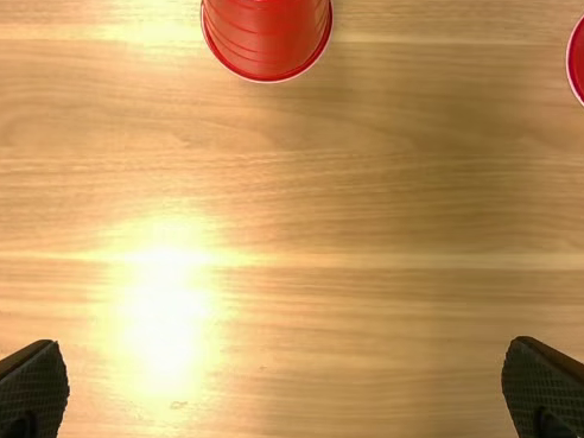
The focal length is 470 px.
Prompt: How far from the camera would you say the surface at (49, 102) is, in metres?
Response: 0.329m.

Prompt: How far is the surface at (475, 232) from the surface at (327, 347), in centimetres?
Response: 14.1cm.

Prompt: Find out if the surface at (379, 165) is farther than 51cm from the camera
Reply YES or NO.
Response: NO.

